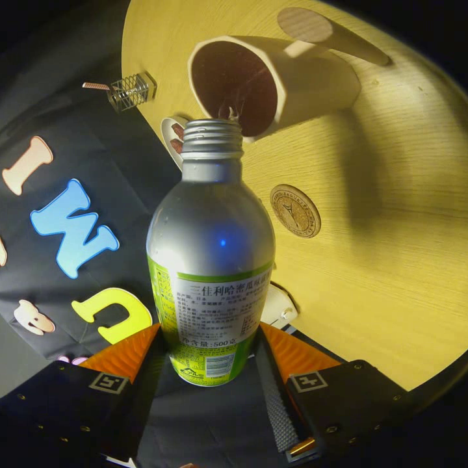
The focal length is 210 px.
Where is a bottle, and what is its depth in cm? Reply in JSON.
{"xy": [212, 231], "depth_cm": 7.9}
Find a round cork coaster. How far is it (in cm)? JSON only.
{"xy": [296, 210], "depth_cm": 30.1}
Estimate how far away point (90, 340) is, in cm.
77.0
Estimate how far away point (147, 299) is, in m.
0.774
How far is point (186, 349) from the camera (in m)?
0.108
